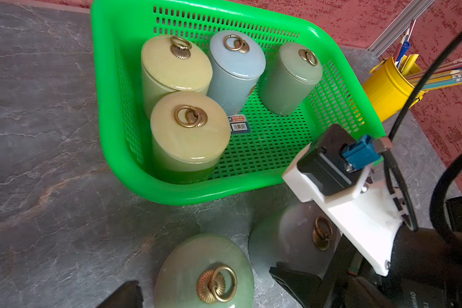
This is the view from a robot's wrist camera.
<question>Relative to the green basket seen at (102, 110), how far left/right, up/down and forward/back is the green canister seen at (205, 293), using the camera's directions? Answer in cm.</question>
<answer>right 9.2 centimetres, then down 13.2 centimetres, then back 2.3 centimetres</answer>
<question>Moving the green canister seen at (205, 293) toward the grey canister seen at (291, 239): is that a move to the left or to the right in this view?</question>
<answer>right</answer>
<question>So if the arm pushes the gripper 20 centimetres forward, do the fingertips end up past the grey canister seen at (291, 239) or not?</question>
<answer>yes</answer>
<question>Hey, in this wrist-cam shot, is the grey canister seen at (291, 239) down or up from the green basket seen at (102, 110)?</question>
<answer>down</answer>
